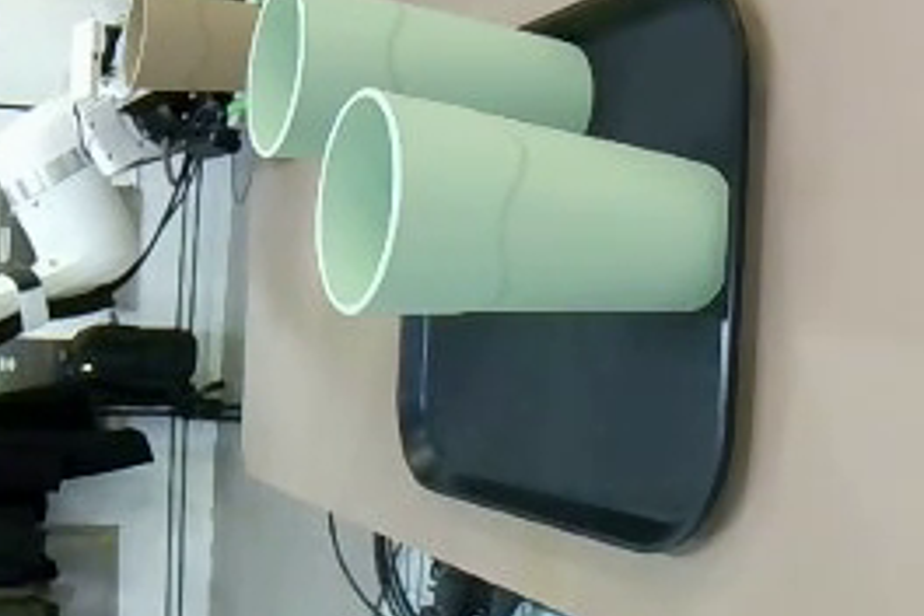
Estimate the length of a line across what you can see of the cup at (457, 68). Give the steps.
True span ≈ 17.1 cm
Edge pixels: (250, 68), (589, 68)
Apparent span = 589 - 250 = 339 px
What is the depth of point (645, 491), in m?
0.579
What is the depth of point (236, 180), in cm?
440.4
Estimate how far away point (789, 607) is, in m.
0.487
